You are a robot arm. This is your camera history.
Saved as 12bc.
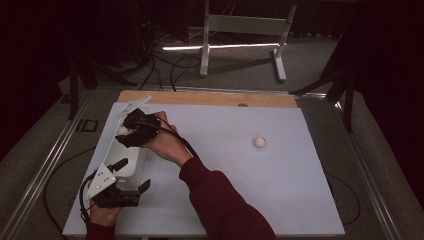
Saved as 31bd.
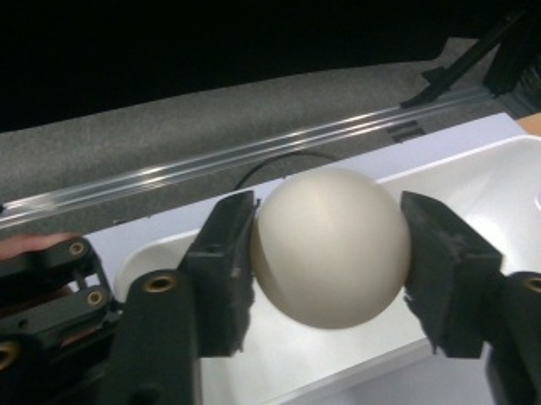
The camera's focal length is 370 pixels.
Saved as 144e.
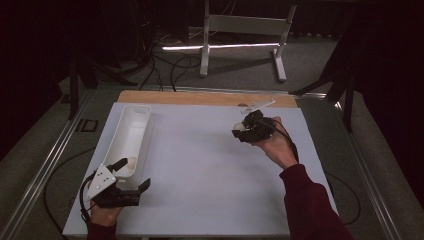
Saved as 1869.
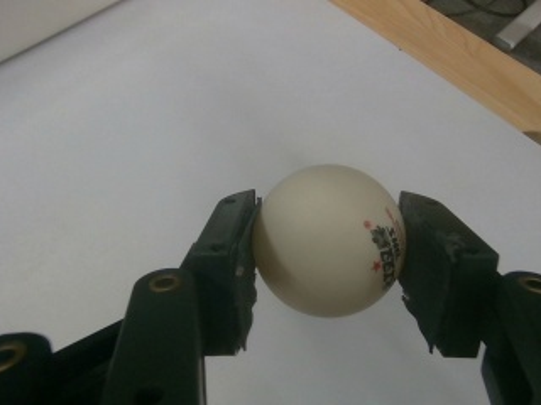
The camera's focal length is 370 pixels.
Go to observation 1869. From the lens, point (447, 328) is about 72 millimetres away.
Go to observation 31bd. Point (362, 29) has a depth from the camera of 1134 millimetres.
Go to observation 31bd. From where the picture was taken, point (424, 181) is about 235 millimetres away.
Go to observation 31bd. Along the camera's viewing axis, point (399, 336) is 256 millimetres out.
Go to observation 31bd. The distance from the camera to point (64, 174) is 1224 millimetres.
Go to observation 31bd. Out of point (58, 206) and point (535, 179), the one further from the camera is point (58, 206).
